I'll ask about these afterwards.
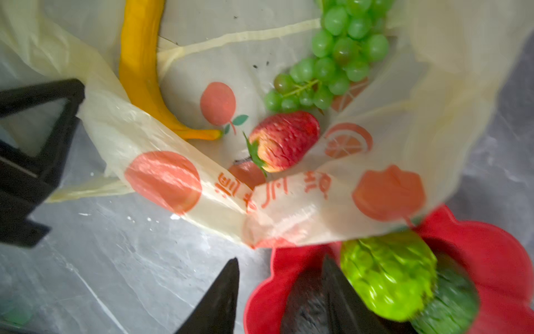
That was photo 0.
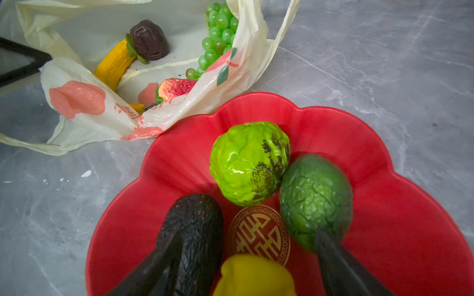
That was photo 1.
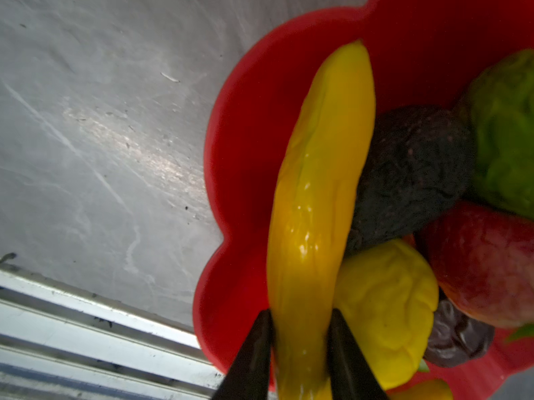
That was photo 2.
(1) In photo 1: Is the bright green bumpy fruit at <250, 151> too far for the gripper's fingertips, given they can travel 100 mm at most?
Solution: Nope.
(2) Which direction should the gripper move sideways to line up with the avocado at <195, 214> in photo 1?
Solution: Left.
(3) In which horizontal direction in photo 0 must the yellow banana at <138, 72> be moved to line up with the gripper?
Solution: Right.
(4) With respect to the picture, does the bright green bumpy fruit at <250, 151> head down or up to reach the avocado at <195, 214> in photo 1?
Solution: Down.
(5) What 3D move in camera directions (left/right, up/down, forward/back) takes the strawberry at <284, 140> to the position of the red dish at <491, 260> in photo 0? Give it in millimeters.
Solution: Right by 180 mm, then down by 99 mm, then back by 5 mm.
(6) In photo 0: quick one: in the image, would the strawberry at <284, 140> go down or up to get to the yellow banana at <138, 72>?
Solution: Up.
